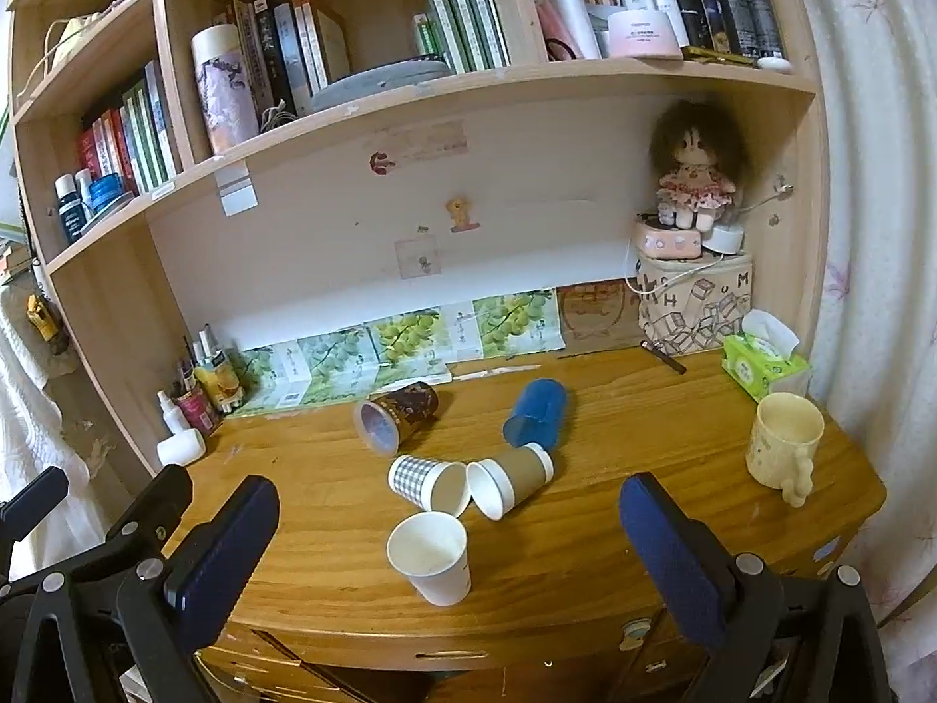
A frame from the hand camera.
Would 'it's to the right of the brown-sleeve cup seen at (512, 478)' be a correct hint for locating the cream mug in this photo?
Options: no | yes
yes
To approach the white cup seen at (430, 558) from the side away from the cream mug, do I come in from the right or left, in the camera view?
Options: left | right
left
Suppose the picture is rotated 270 degrees clockwise. Is the doll then in the bottom or top half?
Options: top | bottom
top
Moving straight at a fixed speed, which of the dark cup seen at (396, 413) or the white cup seen at (430, 558) would take the camera more seconds to touch?
Options: the dark cup | the white cup
the dark cup
With pixel columns counted from the left edge, is the doll's column minus the centre column positive or negative?
Options: negative | positive
positive
Sweeping your eyes across the image from right to left, which do you reach first, the blue cup seen at (538, 415) or the dark cup seen at (396, 413)?
Options: the dark cup | the blue cup
the blue cup
